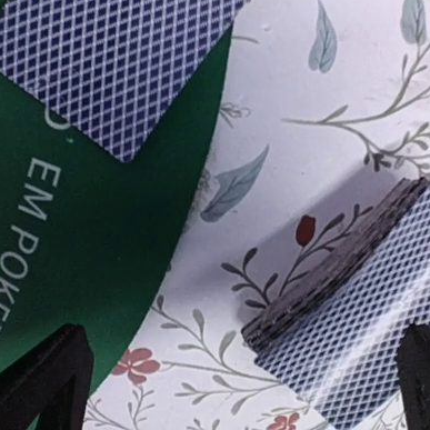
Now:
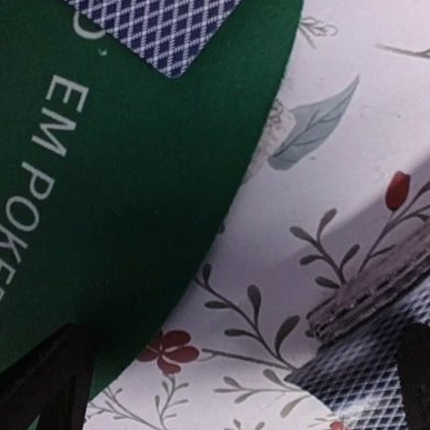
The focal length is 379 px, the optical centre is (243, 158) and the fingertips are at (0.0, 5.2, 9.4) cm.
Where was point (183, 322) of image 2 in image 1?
[145, 341]
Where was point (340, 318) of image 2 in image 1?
[265, 332]
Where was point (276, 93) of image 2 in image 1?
[203, 166]
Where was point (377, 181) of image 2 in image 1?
[287, 224]
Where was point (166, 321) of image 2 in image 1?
[131, 341]
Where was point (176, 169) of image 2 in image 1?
[131, 227]
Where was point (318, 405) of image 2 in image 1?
[263, 402]
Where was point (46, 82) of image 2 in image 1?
[26, 163]
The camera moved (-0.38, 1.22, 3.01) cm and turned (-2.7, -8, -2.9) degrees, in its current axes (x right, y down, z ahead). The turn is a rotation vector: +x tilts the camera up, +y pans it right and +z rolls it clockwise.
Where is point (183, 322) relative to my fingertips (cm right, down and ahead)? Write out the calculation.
Same point in image 1: (145, 341)
Lens distortion: too large to triangulate
Depth by eye ≈ 10.0 cm
Right of the camera ≈ -1.7 cm
Down from the camera ≈ 4.7 cm
Offset = (right, down, depth) - fingertips = (-1.7, 4.7, 10.0) - (0.0, 5.2, 9.4) = (-1.7, -0.5, 0.6) cm
Between the fingers? maybe
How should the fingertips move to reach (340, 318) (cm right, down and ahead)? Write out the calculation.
Same point in image 1: (265, 332)
Lens distortion: too large to triangulate
Depth by eye ≈ 8.8 cm
Right of the camera ≈ 2.5 cm
Down from the camera ≈ 4.1 cm
Offset = (right, down, depth) - fingertips = (2.5, 4.1, 8.8) - (0.0, 5.2, 9.4) = (2.5, -1.1, -0.6) cm
Between the fingers? maybe
